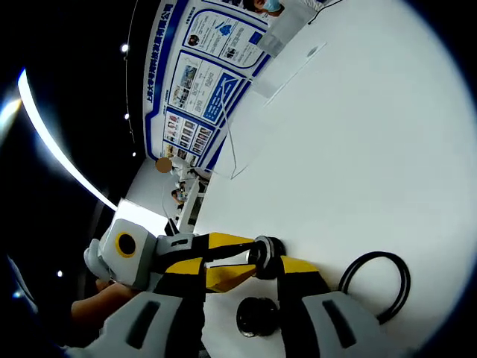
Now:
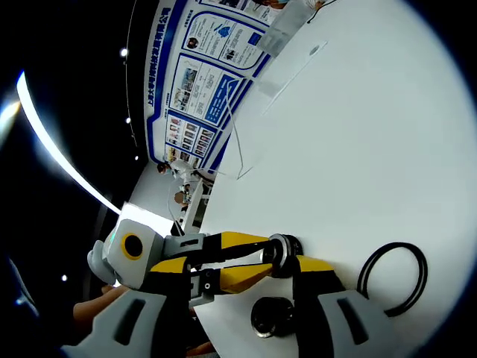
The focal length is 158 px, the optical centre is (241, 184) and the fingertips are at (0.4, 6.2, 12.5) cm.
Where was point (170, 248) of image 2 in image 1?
[161, 247]
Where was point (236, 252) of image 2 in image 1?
[223, 252]
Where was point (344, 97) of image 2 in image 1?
[338, 99]
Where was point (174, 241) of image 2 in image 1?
[166, 240]
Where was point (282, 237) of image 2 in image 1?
[267, 239]
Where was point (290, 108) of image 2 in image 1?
[284, 110]
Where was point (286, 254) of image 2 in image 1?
[269, 255]
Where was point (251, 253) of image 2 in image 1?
[238, 253]
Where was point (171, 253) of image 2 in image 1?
[162, 252]
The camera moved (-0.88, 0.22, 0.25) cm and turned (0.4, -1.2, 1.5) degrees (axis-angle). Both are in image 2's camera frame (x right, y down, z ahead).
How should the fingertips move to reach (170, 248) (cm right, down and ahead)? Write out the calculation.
Match in image 1: (161, 247)
Lens distortion: too large to triangulate
Depth by eye ≈ 16.0 cm
Right of the camera ≈ -8.3 cm
Down from the camera ≈ 7.5 cm
Offset = (right, down, depth) − fingertips = (-8.3, 7.5, 16.0) − (0.4, 6.2, 12.5) = (-8.7, 1.3, 3.5) cm
Between the fingers? no
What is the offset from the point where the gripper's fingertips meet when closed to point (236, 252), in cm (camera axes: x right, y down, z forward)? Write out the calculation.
Match in image 1: (223, 252)
Lens distortion: small
Without the rotation = (223, 252) rotated by (-0.4, 1.2, -1.5) degrees = (228, 254)
Parallax in x = 228 − 236 = -8 px, too small to triangulate
Depth by eye ≈ 14.3 cm
Right of the camera ≈ -0.5 cm
Down from the camera ≈ 6.6 cm
Offset = (right, down, depth) − fingertips = (-0.5, 6.6, 14.3) − (0.4, 6.2, 12.5) = (-0.9, 0.4, 1.8) cm
Between the fingers? no
